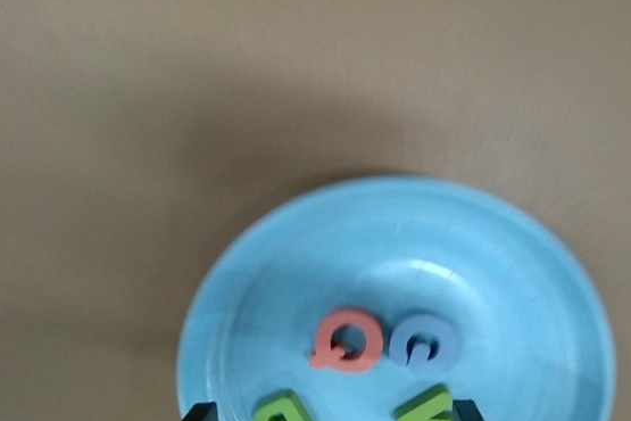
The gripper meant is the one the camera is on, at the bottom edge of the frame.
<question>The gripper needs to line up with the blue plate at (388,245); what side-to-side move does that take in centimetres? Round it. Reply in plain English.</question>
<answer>Probably 2 centimetres right.</answer>
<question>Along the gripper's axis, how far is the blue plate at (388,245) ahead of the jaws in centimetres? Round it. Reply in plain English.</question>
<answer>5 centimetres ahead.</answer>
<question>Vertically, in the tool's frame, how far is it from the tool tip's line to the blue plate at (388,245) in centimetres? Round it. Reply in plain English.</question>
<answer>Approximately 6 centimetres up.</answer>
